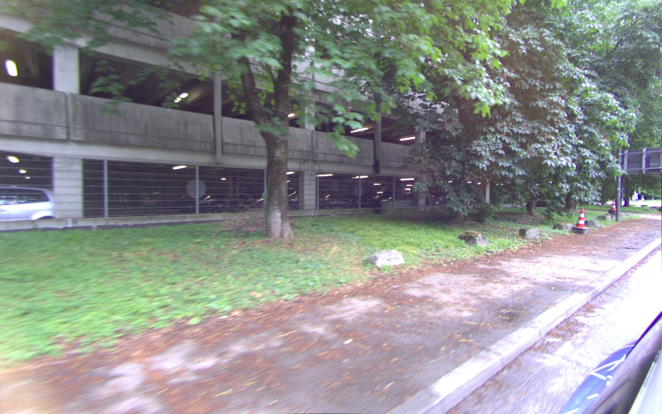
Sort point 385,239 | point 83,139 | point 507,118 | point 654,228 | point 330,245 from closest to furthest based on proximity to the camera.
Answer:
point 330,245 < point 385,239 < point 83,139 < point 507,118 < point 654,228

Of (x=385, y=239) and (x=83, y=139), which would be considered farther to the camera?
(x=83, y=139)

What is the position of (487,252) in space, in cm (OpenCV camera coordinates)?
(380, 113, 809)

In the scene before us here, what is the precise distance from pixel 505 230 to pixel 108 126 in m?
12.7

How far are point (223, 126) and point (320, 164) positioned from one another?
4404mm

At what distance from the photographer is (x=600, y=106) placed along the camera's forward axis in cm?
1089

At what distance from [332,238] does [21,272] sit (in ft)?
18.3

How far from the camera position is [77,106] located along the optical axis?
9.04m

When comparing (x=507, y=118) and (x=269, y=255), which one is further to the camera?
(x=507, y=118)

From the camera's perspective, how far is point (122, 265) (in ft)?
17.4

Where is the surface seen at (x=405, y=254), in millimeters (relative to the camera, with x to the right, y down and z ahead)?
(1686, 1051, 7290)

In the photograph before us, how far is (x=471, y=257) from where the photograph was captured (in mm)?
7618

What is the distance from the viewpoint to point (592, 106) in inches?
410

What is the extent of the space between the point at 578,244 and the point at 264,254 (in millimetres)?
9182

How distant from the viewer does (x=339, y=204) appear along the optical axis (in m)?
15.2

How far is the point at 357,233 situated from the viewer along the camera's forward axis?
355 inches

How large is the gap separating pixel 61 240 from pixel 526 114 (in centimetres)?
1176

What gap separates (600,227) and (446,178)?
9869mm

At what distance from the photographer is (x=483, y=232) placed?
1090 cm

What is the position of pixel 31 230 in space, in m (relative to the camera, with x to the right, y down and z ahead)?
(-7.19, 0.64, 8.36)

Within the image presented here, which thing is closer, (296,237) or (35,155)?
(296,237)

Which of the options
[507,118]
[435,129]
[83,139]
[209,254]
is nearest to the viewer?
[209,254]

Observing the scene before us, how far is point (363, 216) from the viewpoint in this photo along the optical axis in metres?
13.6
